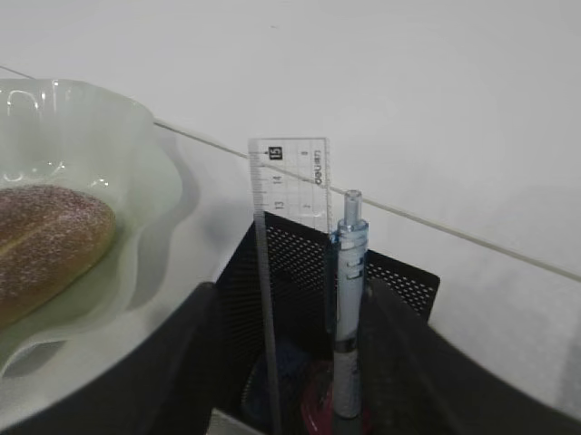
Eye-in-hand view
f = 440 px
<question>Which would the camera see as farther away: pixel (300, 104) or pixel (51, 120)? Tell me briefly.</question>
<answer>That would be pixel (300, 104).</answer>
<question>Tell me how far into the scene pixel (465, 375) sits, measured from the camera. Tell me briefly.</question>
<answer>Around 7.5 cm.</answer>
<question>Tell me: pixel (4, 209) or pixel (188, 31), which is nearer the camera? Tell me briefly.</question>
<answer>Looks like pixel (4, 209).</answer>
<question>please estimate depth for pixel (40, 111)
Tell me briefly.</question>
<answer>Close to 31.5 cm.</answer>
